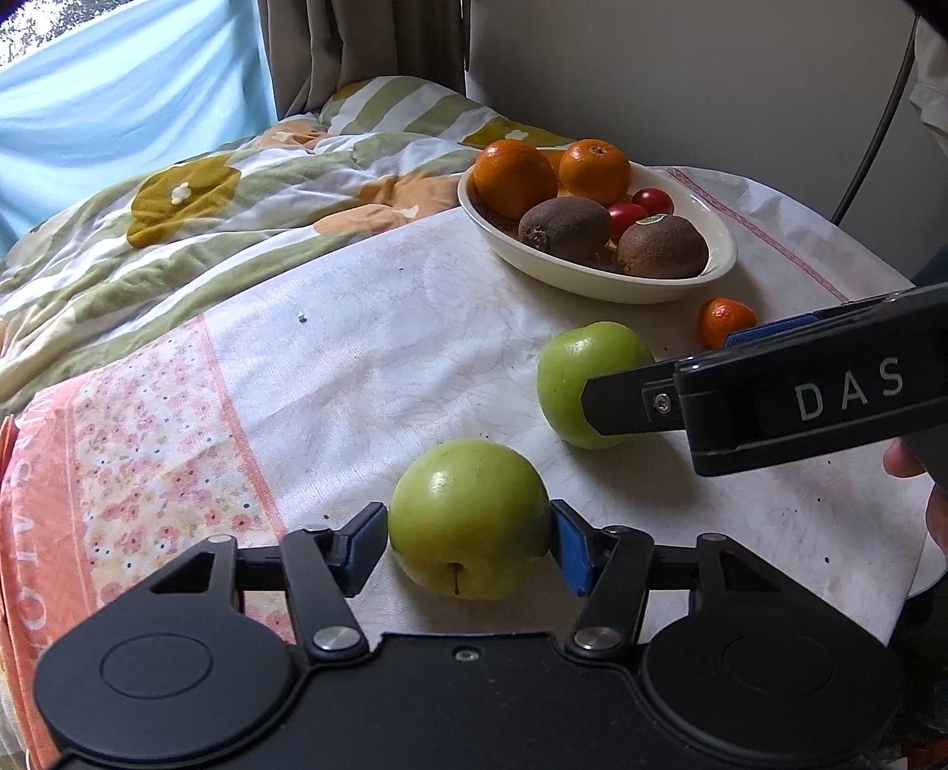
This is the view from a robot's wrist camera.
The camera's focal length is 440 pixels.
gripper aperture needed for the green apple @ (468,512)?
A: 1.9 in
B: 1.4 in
A
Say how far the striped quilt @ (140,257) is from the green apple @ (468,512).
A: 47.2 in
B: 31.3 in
B
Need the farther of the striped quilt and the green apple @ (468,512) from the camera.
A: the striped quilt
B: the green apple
A
